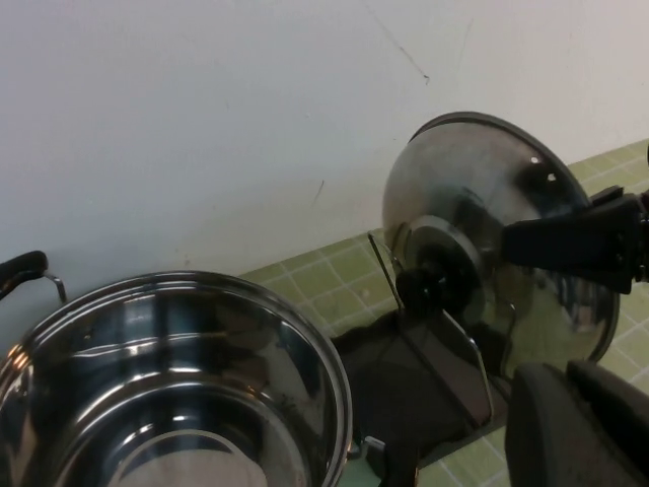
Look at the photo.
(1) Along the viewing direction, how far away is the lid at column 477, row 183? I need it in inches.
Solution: 16.8 in
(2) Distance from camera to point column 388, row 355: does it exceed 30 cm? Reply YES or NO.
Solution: YES
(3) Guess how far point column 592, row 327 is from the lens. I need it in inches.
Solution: 15.6 in
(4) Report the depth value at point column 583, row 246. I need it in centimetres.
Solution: 35.2 cm
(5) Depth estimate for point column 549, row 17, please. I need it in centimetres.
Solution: 62.3 cm
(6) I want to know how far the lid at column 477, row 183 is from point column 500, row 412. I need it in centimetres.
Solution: 24.4 cm
